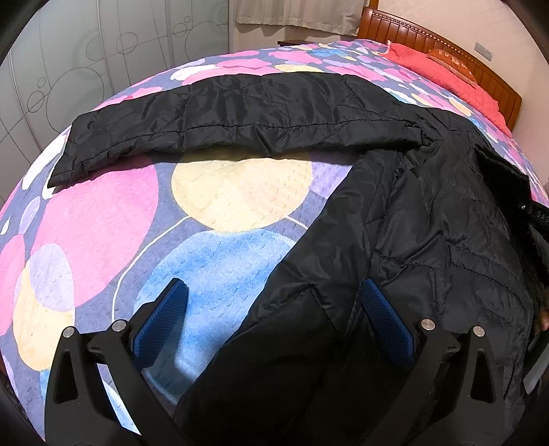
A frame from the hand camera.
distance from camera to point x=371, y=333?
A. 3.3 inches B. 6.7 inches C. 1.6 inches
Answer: A
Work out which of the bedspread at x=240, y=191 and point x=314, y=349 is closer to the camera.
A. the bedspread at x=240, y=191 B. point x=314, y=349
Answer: B
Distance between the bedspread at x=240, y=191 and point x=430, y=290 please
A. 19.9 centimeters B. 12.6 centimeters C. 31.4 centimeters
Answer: B
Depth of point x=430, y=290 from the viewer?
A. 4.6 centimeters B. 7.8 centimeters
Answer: B
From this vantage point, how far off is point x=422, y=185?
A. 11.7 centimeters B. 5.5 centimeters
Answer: A
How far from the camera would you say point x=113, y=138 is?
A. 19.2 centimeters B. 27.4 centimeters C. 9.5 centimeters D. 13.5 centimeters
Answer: D
